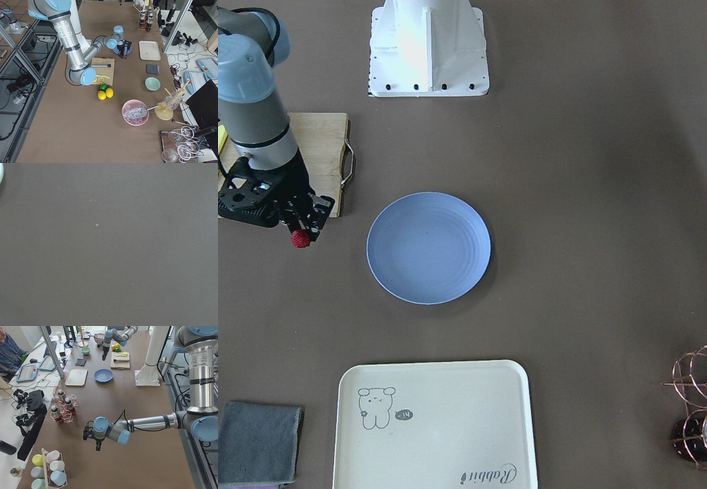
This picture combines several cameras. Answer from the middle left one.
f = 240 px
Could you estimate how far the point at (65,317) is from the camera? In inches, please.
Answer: The camera is 9.6 inches from the point at (65,317).
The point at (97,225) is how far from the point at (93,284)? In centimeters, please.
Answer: Best guess: 6.3 centimeters.
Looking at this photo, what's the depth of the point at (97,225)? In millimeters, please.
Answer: I'd say 263 millimeters.
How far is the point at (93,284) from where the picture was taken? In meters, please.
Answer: Depth: 0.249 meters.
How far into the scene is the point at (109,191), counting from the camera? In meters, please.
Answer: It's about 0.270 meters away.
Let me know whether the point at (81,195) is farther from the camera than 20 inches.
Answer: no
